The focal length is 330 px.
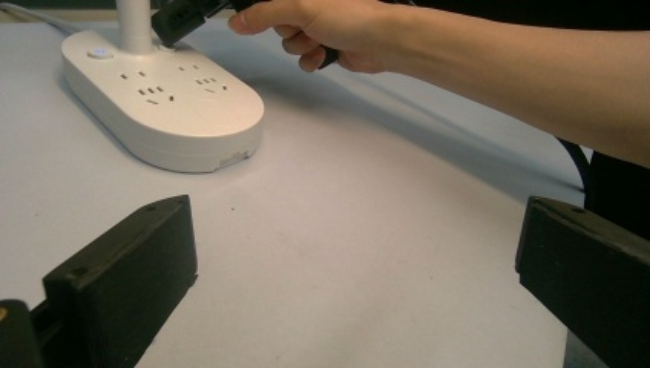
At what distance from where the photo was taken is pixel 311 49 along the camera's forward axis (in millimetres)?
298

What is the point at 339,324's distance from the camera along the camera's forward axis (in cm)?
16.8

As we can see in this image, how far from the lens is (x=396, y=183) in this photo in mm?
273

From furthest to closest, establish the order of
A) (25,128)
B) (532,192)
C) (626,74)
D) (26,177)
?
(532,192) → (626,74) → (25,128) → (26,177)

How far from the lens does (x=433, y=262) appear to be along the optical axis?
0.712ft

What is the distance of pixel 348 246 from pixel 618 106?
0.719 feet

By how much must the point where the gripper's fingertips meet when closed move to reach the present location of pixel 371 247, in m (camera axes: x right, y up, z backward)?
(0.020, -0.033, -0.099)

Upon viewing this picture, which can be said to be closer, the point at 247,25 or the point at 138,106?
the point at 138,106

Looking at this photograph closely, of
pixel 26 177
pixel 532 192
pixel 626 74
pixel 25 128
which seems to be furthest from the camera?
pixel 532 192

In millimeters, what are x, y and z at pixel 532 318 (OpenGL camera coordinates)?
(128, -83, -204)

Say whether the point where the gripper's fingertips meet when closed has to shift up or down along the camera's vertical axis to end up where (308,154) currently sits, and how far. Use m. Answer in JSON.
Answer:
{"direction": "up", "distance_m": 0.032}

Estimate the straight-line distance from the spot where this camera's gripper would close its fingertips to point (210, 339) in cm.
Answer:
9.2

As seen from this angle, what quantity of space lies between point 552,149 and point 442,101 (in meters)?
0.15

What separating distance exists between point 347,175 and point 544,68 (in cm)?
16.8

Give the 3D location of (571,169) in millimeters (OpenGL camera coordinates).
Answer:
(288, 17, -387)

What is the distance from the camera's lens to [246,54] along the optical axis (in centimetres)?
38.9

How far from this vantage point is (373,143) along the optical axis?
314mm

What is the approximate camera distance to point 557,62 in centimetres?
24.3

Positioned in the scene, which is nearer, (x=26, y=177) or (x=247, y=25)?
(x=26, y=177)

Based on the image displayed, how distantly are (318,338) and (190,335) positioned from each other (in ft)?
0.19

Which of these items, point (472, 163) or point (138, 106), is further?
point (472, 163)

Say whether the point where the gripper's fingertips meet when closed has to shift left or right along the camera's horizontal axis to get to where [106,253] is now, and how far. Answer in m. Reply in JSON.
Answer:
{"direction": "left", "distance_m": 0.050}

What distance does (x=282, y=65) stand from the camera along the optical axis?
395mm

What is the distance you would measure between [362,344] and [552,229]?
11.6 centimetres

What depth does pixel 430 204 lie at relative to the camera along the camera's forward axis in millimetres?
264

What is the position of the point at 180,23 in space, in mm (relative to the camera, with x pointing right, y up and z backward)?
(-117, 129, -266)

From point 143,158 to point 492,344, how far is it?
236 mm
